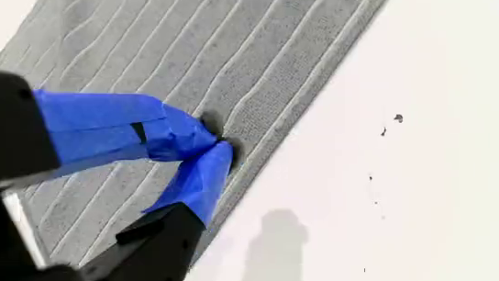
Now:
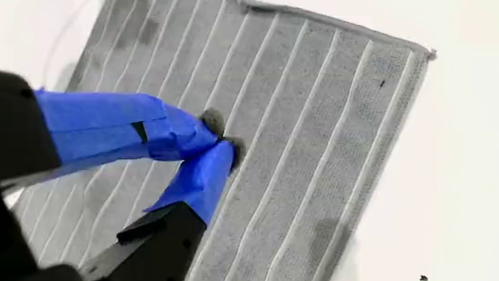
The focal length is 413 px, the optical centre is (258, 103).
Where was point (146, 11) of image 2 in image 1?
out of view
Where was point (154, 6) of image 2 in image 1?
out of view
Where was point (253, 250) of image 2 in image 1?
[217, 87]
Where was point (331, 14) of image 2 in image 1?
out of view
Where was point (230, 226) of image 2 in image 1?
[197, 64]
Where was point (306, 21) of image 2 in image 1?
out of view
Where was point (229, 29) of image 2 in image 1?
out of view
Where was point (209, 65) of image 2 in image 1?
out of view
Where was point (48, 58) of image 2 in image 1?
out of view
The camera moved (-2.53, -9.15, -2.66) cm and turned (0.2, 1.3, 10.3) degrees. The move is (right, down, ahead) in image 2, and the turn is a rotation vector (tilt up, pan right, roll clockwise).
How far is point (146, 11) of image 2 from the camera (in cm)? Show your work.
Match in image 1: out of view, so can't triangulate
Depth: about 32.8 cm
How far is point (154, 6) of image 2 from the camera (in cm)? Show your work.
Match in image 1: out of view, so can't triangulate
Depth: about 32.5 cm
